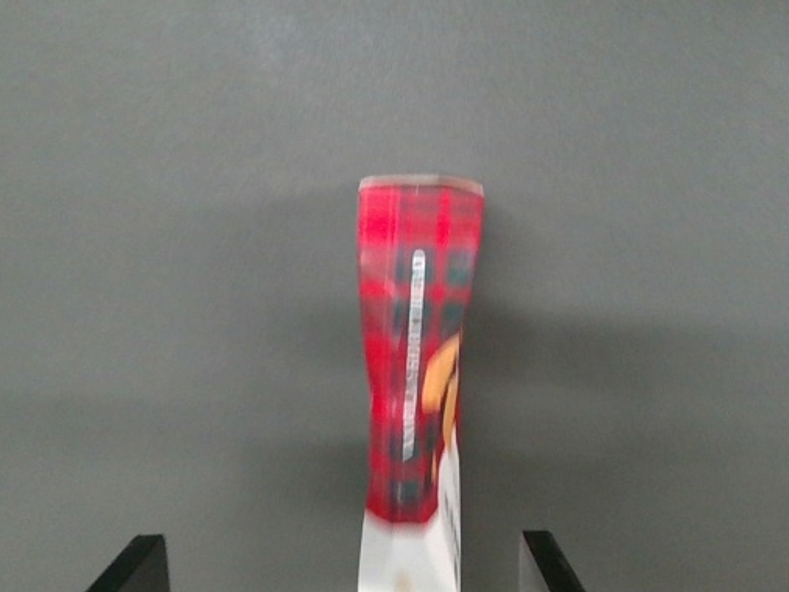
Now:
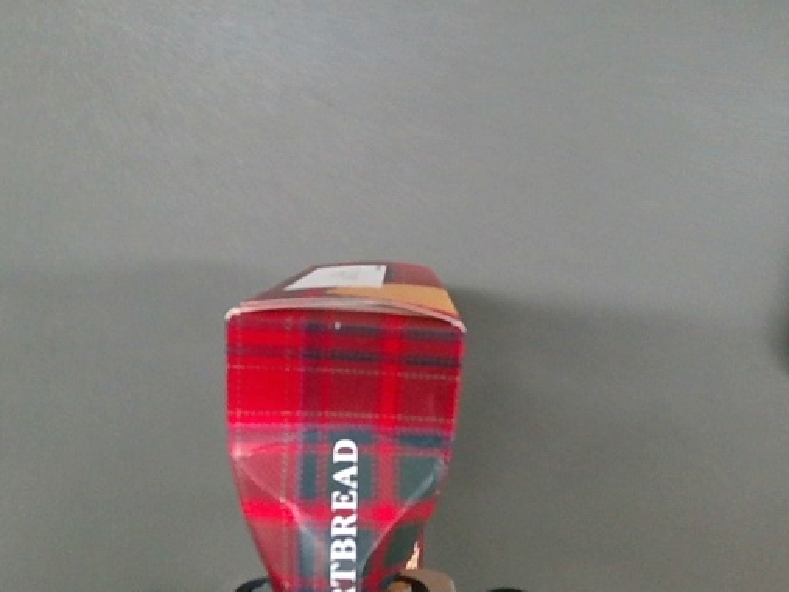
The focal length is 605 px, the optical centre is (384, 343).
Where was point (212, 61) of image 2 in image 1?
[373, 112]
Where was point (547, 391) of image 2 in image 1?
[679, 411]
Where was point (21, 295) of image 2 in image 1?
[195, 325]
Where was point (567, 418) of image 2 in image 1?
[699, 437]
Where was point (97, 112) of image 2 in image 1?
[269, 161]
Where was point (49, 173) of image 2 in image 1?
[225, 216]
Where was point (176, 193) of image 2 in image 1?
[336, 231]
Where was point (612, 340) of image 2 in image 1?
[745, 361]
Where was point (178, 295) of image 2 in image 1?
[334, 323]
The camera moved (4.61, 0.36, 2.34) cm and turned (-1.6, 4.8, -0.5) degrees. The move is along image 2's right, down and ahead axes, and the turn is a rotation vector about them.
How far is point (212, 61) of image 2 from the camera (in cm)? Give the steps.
In image 1: (373, 112)
Lens distortion: small
Corrected for the turn = (373, 112) rotated by (1.6, -4.8, 0.5) degrees = (324, 91)
Shift in x = 324 - 212 = 112 px
Pixels from centre = 324 - 384 = -60 px
Depth = (focal length * move right - pixels from centre * move ahead) / shift = (605 * 4.61 - (-60) * 2.34) / 112 = (2789.05 - (-140.4)) / 112 = 2929.45 / 112 = 26.2 cm
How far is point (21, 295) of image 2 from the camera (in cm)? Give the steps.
In image 1: (195, 325)
Lens distortion: small
Corrected for the turn = (195, 325) rotated by (1.6, -4.8, 0.5) degrees = (138, 305)
Shift in x = 138 - 21 = 117 px
Pixels from centre = 138 - 384 = -246 px
Depth = (focal length * move right - pixels from centre * move ahead) / shift = (605 * 4.61 - (-246) * 2.34) / 117 = (2789.05 - (-575.64)) / 117 = 3364.69 / 117 = 28.8 cm
